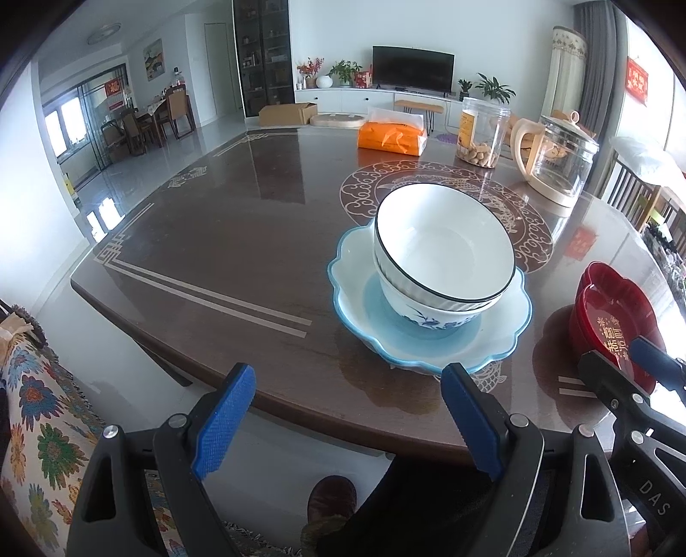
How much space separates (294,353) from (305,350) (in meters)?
0.010

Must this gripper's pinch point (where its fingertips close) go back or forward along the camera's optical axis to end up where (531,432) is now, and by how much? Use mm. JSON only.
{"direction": "back", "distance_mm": 71}

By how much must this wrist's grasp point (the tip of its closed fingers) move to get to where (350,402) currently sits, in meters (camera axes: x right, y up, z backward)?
(0.003, -0.049, -0.063)

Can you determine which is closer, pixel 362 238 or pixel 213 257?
pixel 362 238

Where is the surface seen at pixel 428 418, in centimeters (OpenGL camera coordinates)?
(6.3, -9.6, -18.2)

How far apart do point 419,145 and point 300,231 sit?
14.06 inches

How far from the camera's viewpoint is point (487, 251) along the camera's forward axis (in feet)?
0.648

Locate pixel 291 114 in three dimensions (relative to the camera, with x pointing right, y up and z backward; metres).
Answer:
(-0.608, 1.967, -2.350)

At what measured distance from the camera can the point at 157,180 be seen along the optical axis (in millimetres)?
1983

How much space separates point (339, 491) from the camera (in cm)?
48.1

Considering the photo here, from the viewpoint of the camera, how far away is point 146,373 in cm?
80.2

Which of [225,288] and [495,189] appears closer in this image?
[225,288]

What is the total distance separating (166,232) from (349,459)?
0.728 metres

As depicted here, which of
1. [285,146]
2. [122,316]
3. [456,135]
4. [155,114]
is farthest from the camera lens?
[155,114]

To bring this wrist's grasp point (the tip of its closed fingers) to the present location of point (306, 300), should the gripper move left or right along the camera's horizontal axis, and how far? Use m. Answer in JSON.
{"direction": "left", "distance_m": 0.039}

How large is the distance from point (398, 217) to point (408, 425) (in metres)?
0.162

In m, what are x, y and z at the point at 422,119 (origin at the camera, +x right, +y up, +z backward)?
(0.157, 0.367, -0.448)

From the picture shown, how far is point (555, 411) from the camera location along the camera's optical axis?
17.0 centimetres

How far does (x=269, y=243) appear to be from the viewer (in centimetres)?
31.8

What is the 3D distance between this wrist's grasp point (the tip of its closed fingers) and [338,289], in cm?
7.8

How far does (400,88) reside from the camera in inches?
85.67

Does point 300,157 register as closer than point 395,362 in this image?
No

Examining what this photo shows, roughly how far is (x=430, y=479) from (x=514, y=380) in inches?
4.97

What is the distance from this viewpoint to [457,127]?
2.204m

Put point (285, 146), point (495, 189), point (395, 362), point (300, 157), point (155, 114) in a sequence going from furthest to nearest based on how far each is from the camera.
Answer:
point (155, 114) → point (285, 146) → point (300, 157) → point (495, 189) → point (395, 362)

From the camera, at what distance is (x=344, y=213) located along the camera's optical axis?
0.356 meters

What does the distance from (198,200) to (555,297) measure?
0.590 m
